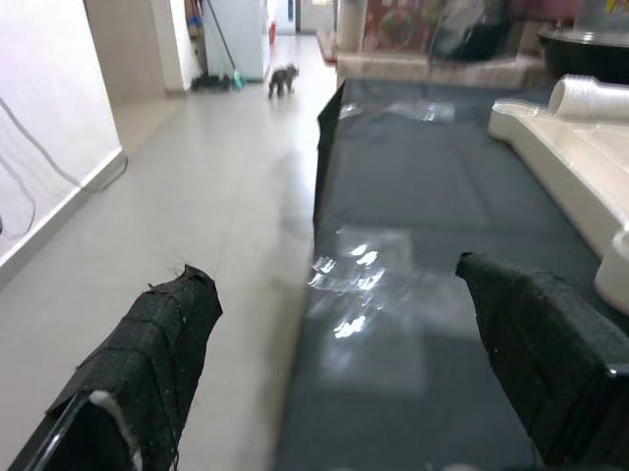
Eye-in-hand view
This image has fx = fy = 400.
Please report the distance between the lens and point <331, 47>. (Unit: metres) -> The camera is 1.144 m from point <331, 47>.
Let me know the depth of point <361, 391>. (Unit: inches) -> Somewhere near 8.2 in.
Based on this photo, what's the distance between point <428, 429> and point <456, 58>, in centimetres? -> It comes to 109.0 cm.
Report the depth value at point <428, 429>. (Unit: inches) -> It's roughly 7.5 in from the lens.
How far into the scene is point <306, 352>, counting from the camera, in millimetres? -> Roughly 230 mm.
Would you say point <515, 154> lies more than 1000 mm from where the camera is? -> No
